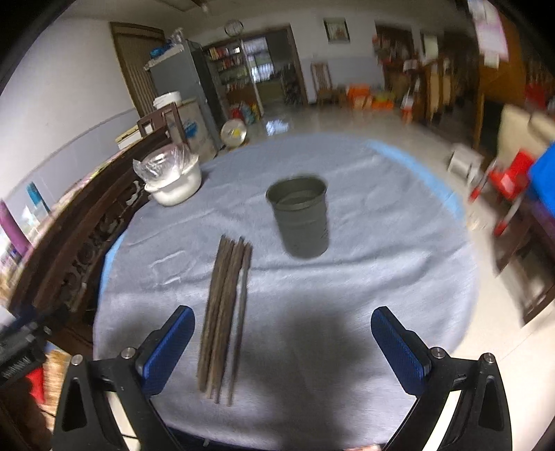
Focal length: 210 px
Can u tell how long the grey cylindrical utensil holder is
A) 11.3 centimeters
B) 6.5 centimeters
A)
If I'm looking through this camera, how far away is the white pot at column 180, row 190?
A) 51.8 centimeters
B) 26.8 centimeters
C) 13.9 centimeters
A)
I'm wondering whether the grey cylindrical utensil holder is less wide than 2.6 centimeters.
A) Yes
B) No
B)
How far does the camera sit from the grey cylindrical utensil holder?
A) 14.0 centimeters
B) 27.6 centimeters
B)
